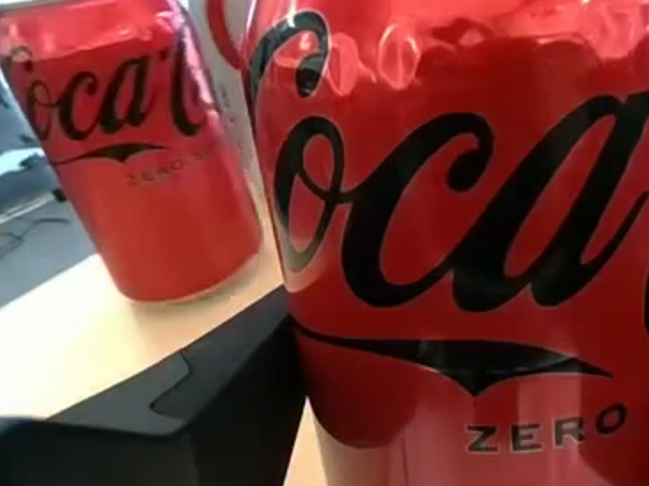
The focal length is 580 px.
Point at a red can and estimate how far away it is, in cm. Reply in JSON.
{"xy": [100, 55], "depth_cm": 18.1}
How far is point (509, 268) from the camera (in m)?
0.06
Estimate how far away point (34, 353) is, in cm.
22.2
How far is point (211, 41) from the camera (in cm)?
26.1
